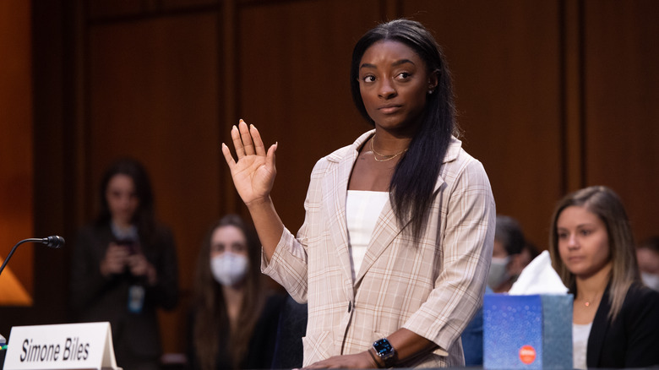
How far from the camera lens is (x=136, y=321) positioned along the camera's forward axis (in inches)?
349

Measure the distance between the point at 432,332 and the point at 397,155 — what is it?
565 mm

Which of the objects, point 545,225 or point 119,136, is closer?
point 545,225

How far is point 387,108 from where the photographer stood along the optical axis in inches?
149

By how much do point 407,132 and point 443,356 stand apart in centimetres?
59

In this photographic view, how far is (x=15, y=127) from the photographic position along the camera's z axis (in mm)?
12445

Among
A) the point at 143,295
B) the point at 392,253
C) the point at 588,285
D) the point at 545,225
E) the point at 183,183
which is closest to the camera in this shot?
the point at 392,253

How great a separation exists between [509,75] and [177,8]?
10.3ft

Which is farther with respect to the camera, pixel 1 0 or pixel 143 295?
pixel 1 0

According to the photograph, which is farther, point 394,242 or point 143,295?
point 143,295

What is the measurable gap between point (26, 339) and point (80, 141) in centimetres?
996

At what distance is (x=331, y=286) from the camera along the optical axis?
3770 millimetres

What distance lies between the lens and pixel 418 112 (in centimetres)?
386

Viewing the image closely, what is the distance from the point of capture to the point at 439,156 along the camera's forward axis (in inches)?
148

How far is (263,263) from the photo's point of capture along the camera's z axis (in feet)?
13.4

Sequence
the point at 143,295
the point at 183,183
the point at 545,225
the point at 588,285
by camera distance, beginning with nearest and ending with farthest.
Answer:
the point at 588,285
the point at 143,295
the point at 545,225
the point at 183,183

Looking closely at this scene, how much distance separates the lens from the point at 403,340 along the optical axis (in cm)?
348

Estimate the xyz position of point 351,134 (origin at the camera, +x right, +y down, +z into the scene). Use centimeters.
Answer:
(15, -34, 1183)

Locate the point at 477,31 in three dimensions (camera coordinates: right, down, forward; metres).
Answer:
(0.93, -0.97, 11.05)

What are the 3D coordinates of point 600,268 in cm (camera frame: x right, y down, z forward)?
(99, 30, 643)

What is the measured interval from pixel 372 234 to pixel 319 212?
31 centimetres

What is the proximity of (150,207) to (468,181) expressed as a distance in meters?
5.75

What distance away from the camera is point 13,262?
39.1 ft
